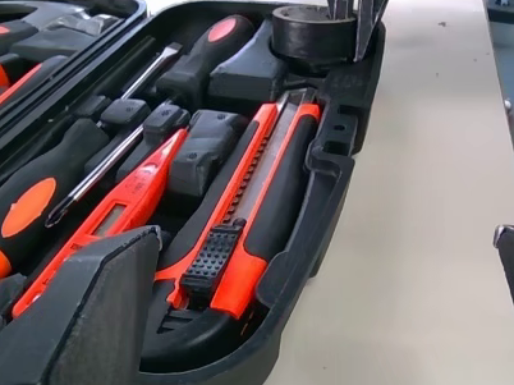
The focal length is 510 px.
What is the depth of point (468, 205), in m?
0.204
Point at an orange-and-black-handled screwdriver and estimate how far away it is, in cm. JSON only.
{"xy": [128, 206], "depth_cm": 18.7}
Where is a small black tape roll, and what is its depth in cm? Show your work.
Pixel: (307, 36)
Edges: (272, 35), (354, 35)
Apparent size = 354 - 272 = 82 px
Physical size ~ 4.1 cm
Distance = focal length * physical size / apparent size = 510 * 4.1 / 82 = 25.5 cm
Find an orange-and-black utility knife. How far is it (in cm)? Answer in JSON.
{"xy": [214, 264], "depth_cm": 16.2}
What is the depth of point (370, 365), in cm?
15.4
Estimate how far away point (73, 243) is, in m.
0.174
